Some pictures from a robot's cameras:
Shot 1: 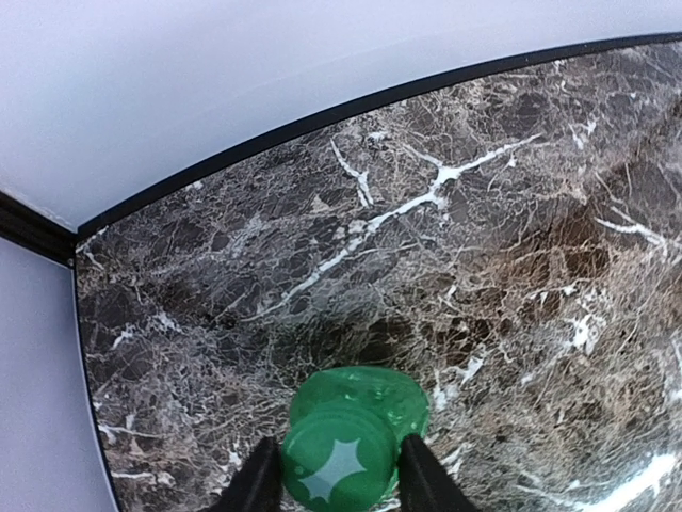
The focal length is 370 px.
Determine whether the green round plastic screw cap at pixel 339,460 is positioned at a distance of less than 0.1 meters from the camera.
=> yep
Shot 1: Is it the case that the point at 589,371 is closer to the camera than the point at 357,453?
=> nope
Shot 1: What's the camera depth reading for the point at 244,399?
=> 0.245 meters
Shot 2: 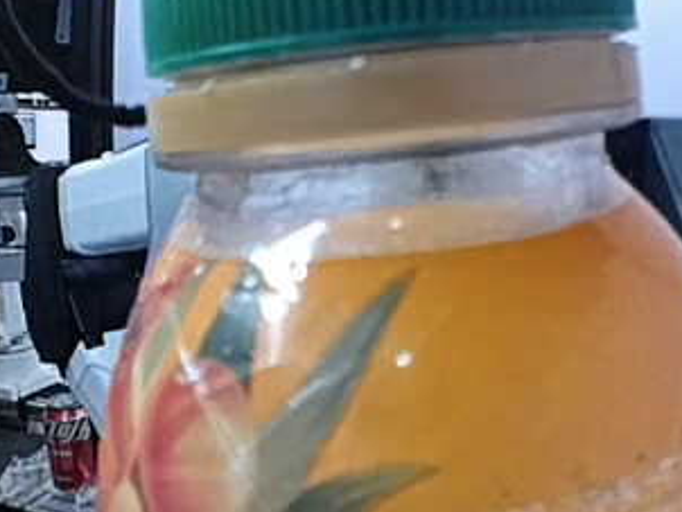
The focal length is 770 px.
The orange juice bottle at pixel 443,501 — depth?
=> 0.049 meters
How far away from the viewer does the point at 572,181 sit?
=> 0.060 meters
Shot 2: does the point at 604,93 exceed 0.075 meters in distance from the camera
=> nope
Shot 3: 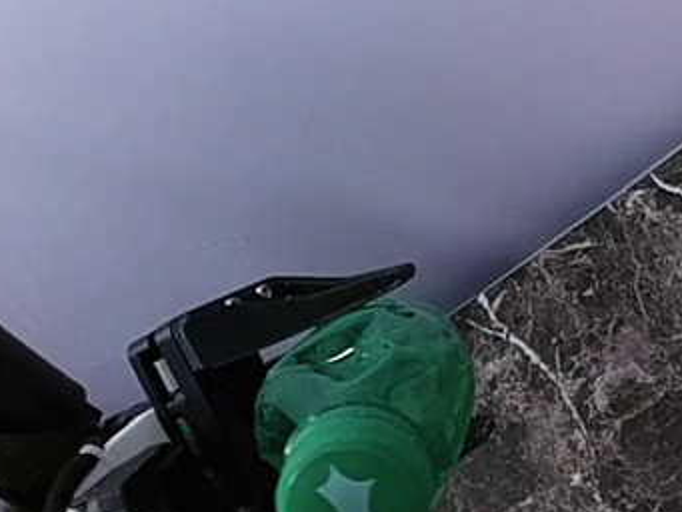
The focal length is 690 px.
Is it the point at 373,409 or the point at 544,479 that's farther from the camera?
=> the point at 544,479
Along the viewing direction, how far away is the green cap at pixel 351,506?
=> 0.120 meters
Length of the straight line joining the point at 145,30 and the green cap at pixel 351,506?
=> 0.387 meters
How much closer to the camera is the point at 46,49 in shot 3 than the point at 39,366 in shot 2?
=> 0.829 meters
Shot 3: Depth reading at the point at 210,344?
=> 0.225 meters
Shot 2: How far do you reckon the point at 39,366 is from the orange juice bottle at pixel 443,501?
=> 1.324 meters
